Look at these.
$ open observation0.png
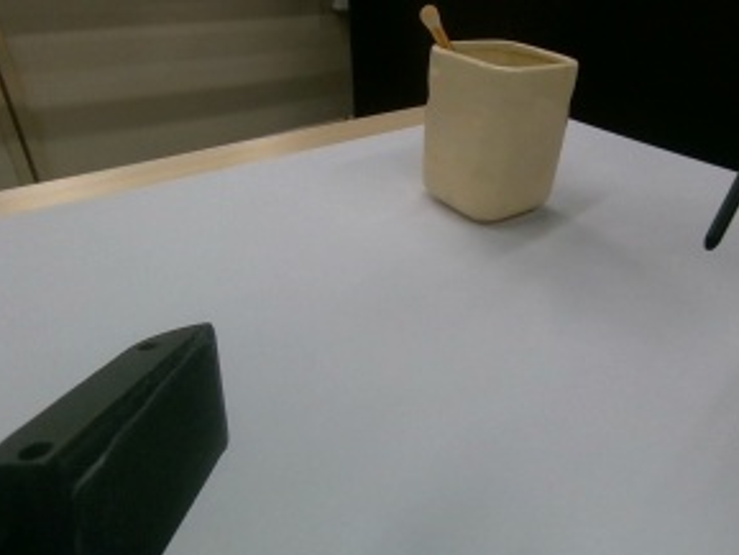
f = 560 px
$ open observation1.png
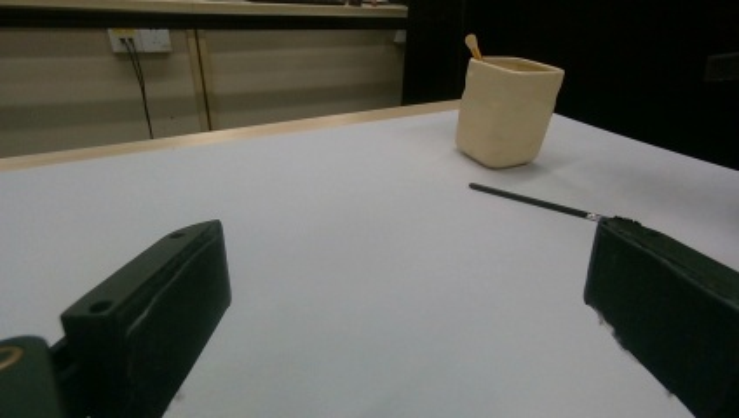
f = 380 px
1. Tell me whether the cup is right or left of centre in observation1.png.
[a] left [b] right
b
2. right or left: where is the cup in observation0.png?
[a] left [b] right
b
